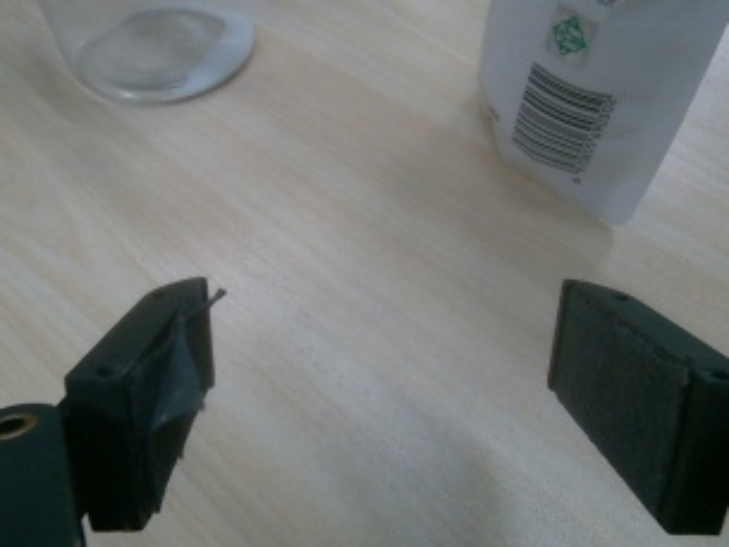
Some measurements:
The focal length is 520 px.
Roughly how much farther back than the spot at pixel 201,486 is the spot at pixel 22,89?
8.1cm.
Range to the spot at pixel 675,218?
17.7cm.
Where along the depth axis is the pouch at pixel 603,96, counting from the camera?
14.1cm.
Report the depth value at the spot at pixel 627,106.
14.1cm.
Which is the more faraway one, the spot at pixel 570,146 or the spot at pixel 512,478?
The spot at pixel 570,146.
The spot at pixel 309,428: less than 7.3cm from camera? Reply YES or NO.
NO.
